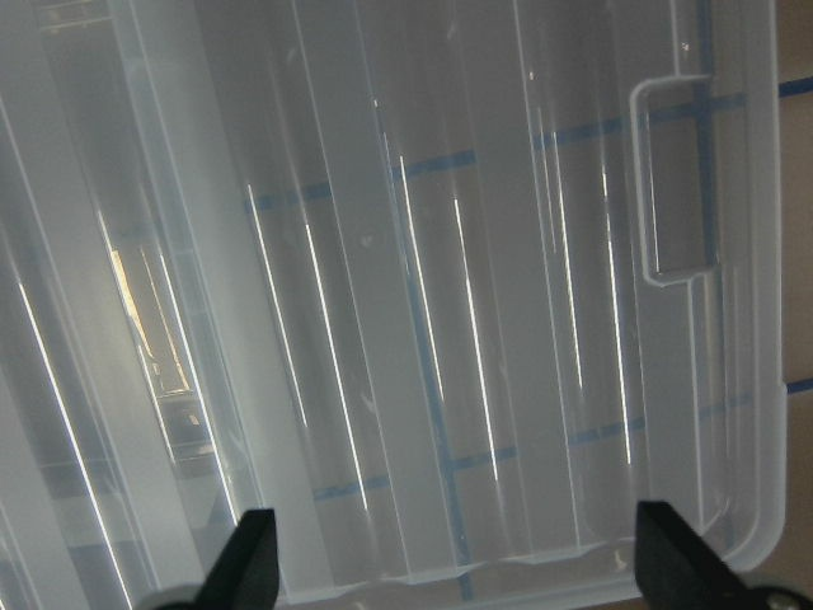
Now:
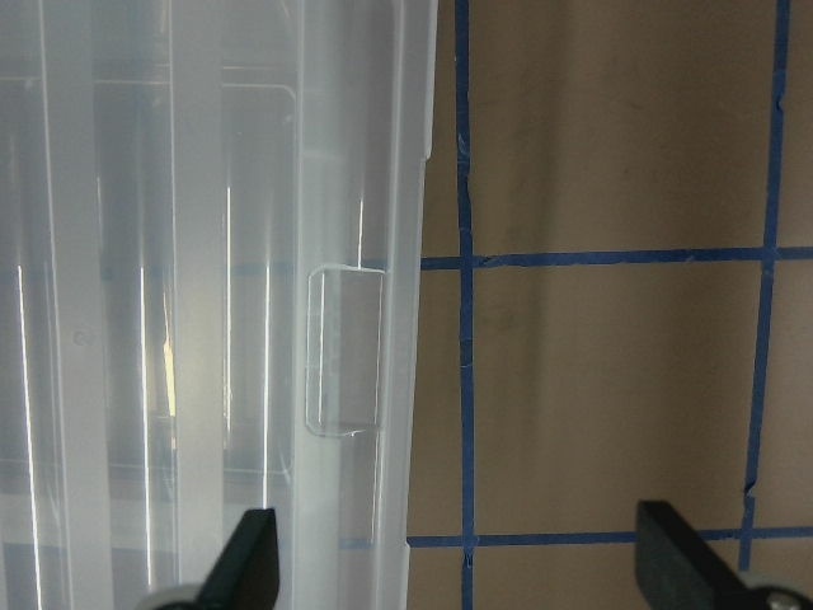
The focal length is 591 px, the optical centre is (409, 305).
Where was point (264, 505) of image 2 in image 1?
[216, 473]
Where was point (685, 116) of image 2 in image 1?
out of view
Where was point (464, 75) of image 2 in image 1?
out of view
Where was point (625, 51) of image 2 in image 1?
out of view
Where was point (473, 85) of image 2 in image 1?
out of view
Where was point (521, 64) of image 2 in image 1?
out of view
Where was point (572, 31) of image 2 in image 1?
out of view
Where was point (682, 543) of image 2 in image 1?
on the gripper
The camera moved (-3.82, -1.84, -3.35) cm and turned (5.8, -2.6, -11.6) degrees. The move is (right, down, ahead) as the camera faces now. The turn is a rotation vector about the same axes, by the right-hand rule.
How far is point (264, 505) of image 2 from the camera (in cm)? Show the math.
Match in image 1: (216, 473)
Lens distortion: small
With the camera's turn undone = (216, 473) rotated by (-5.8, 2.6, 11.6) degrees = (203, 495)
Disparity in x = 203 - 264 = -61 px
Pixels from centre = 203 - 409 = -206 px
Depth = (focal length · move right - pixels from centre · move ahead) / disparity = (591 · (-3.82) - (-206) · (-3.35)) / (-61) = (-2257.62 - 690.1) / (-61) = -2947.72 / (-61) = 48.3 cm
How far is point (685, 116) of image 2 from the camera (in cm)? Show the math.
Match in image 1: out of view, so can't triangulate
Estimated depth ≈ 44.5 cm
